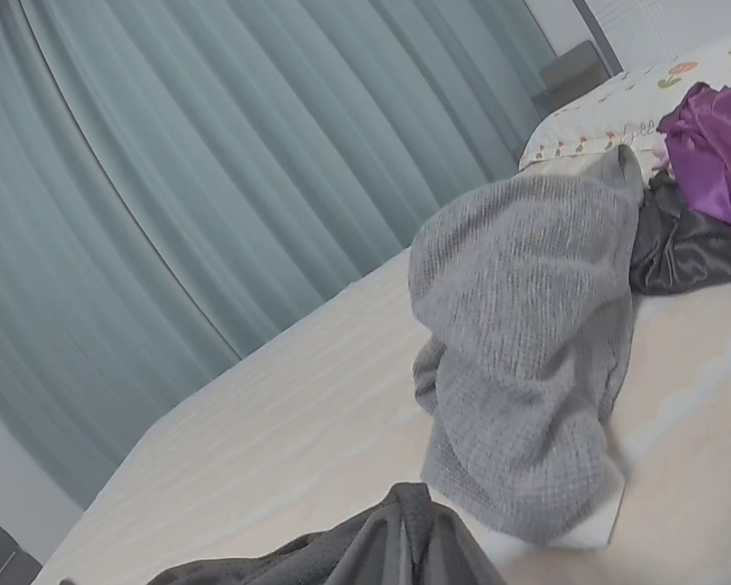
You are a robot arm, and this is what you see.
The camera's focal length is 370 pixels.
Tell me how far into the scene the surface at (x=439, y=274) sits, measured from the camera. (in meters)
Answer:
The camera is 0.229 meters from the surface at (x=439, y=274).
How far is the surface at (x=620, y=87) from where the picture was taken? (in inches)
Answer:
23.2 inches from the camera.
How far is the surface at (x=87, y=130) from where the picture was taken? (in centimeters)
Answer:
I'd say 124.1 centimeters.
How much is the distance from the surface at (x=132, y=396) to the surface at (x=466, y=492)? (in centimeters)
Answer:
My estimate is 181.0 centimeters.
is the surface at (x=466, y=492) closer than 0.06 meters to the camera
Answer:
no
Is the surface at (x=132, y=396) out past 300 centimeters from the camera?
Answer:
no
